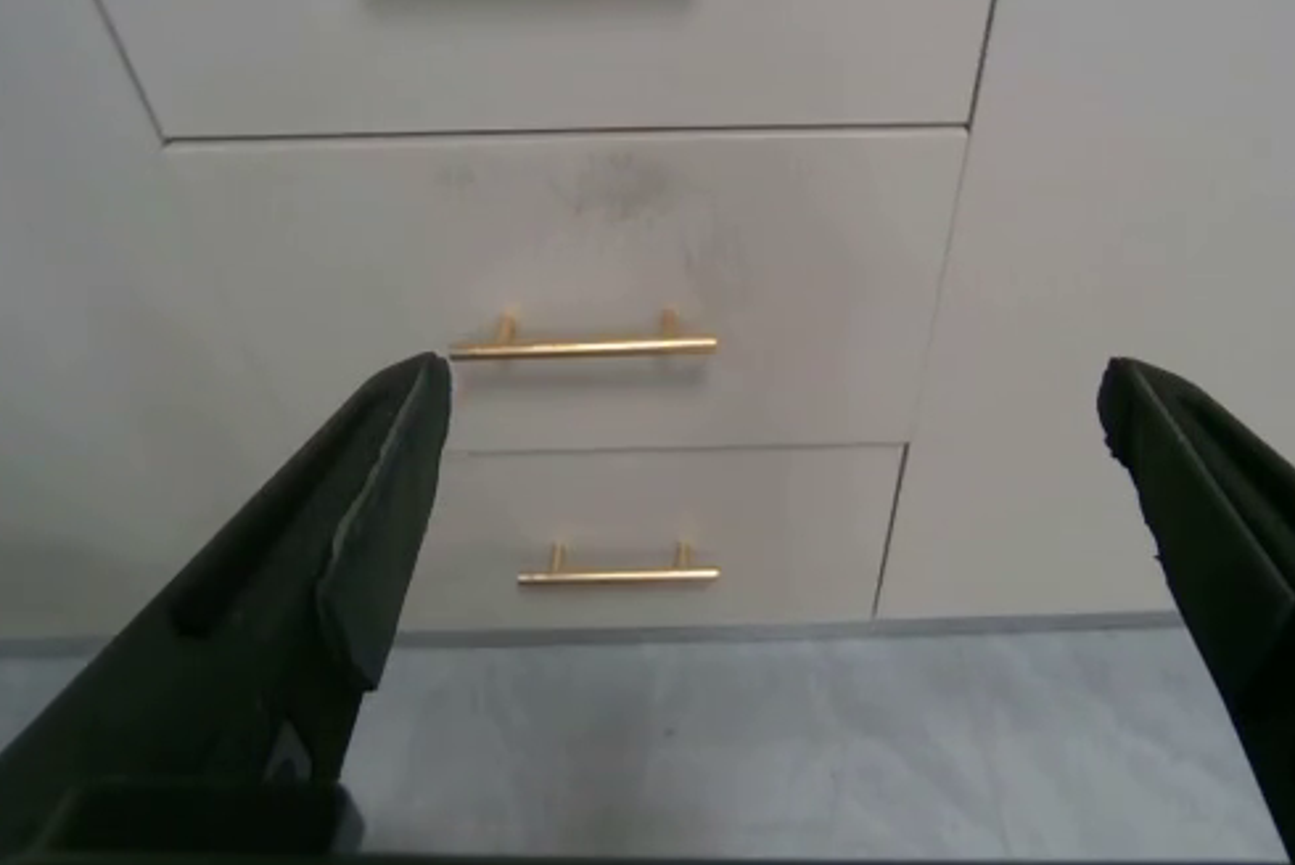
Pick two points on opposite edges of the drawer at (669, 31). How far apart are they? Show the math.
Physical span ≈ 37.2 cm
Opposite edges: (117, 31), (981, 31)
Span in pixels = 981 - 117 = 864 px
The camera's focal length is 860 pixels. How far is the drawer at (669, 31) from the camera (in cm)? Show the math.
Depth = focal length × physical span / span in pixels = 860 × 37.2 / 864 = 37.0 cm
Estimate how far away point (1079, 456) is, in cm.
56.7
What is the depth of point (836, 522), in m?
0.602
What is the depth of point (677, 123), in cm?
39.8
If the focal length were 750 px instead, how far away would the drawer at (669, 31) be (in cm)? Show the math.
Depth = focal length × physical span / span in pixels = 750 × 37.2 / 864 = 32.3 cm
